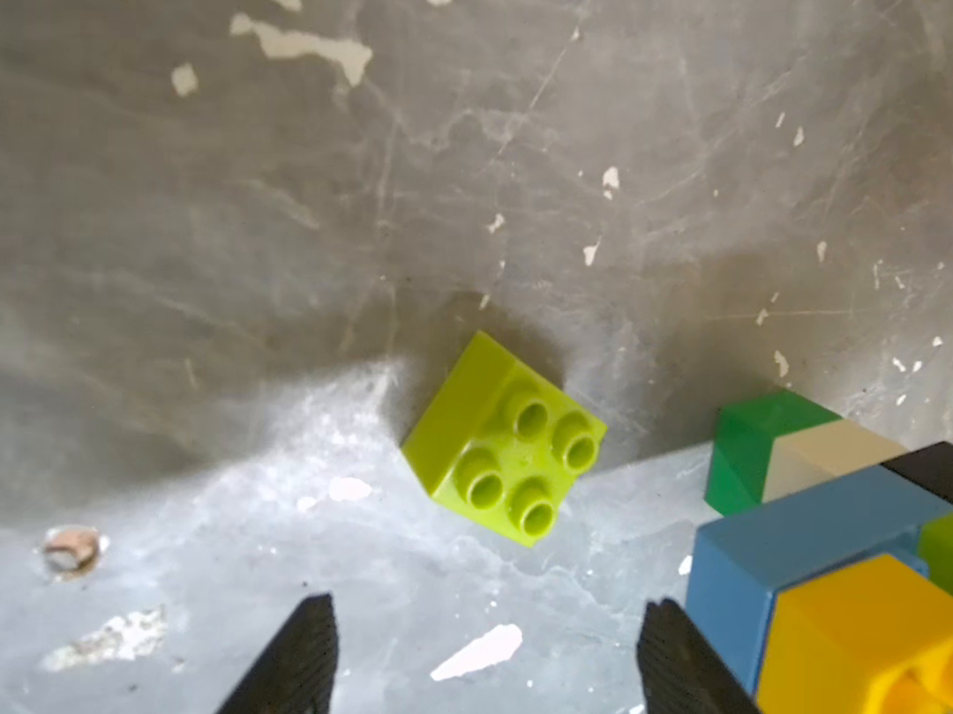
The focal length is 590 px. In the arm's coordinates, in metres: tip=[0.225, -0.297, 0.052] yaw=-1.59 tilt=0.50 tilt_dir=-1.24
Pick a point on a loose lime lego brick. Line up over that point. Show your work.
Loose lime lego brick: at (503, 441)
Going straight down, the gripper lands at: (385, 483)
Offset right in the image ≈ 0.019 m
Offset up in the image ≈ 0.015 m
Image right, in the arm's axes = (cos(yaw), sin(yaw)) = (cos(-1.59), sin(-1.59)) = (-0.019, -1.000)
Image up, in the arm's axes = (-sin(yaw), cos(yaw)) = (1.000, -0.019)
Move = offset right · image right + offset up · image up = 0.019 · (-0.019, -1.000) + 0.015 · (1.000, -0.019) = (0.015, -0.019) m
Goal = tip + move = (0.225, -0.297) + (0.015, -0.019) = (0.240, -0.316) m
Distance to move = √(0.015² + (-0.019)²) = 0.024 m
Lined up before moving (within 0.02 m)? 0.024 ≥ 0.02, so no
